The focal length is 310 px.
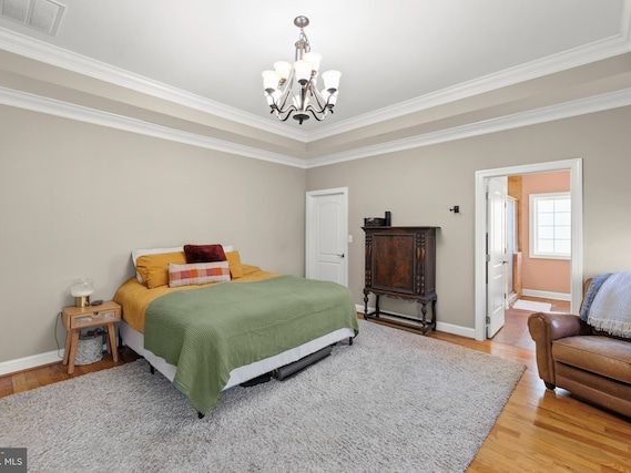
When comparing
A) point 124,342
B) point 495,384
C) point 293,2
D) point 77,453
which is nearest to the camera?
point 77,453

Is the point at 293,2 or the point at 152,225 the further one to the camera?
the point at 152,225

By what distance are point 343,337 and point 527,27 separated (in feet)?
10.4

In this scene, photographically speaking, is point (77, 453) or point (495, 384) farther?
point (495, 384)

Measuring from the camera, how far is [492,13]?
7.59 feet

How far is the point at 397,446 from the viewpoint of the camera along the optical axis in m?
1.97

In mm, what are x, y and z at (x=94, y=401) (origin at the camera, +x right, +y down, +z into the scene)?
(-1734, 1295, 2387)

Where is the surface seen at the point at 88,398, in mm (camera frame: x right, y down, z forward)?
(-1822, 1295, 2433)

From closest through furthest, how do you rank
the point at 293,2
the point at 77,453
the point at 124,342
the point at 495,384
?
the point at 77,453 < the point at 293,2 < the point at 495,384 < the point at 124,342

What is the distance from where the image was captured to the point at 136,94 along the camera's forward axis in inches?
125

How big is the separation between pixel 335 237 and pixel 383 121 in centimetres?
204

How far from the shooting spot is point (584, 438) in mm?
2103

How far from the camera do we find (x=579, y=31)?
8.22ft

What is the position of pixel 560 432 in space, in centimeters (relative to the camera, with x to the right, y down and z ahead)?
(164, 132, 216)

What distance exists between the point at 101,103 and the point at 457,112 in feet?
12.2

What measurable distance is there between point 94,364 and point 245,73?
3.28 metres

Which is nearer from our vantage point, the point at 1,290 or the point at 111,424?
the point at 111,424

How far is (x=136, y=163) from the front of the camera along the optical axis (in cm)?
366

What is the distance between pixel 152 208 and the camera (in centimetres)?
379

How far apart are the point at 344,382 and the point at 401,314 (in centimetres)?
210

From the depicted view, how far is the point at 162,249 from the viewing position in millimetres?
3738

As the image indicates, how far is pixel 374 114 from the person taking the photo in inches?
161

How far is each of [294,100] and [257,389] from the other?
241 cm
